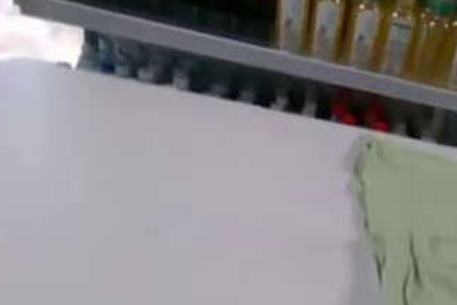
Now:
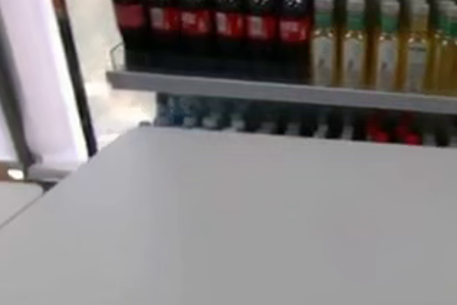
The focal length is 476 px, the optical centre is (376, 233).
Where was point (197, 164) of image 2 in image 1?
[100, 124]
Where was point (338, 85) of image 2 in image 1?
[305, 53]
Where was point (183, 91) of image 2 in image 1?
[115, 31]
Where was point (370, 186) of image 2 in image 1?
[341, 184]
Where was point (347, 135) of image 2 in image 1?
[309, 112]
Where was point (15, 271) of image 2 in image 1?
out of view
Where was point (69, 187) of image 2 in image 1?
out of view
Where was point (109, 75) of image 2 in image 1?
out of view
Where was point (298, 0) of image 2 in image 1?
out of view
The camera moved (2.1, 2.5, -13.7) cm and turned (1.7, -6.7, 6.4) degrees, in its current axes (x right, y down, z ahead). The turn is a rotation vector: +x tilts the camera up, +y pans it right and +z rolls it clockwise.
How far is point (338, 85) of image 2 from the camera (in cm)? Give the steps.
Match in image 1: (305, 53)
Lens distortion: small
With the camera's turn undone = (305, 53) rotated by (-1.7, 6.7, -6.4) degrees = (343, 77)
Shift in y = 77 - 85 = -8 px, too small to triangulate
Estimated depth: about 112.2 cm
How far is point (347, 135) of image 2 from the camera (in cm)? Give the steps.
Match in image 1: (309, 112)
Lens distortion: small
With the camera's turn undone = (309, 112) rotated by (-1.7, 6.7, -6.4) degrees = (353, 133)
Shift in x = 353 - 347 = 6 px, too small to triangulate
Estimated depth: about 123.8 cm
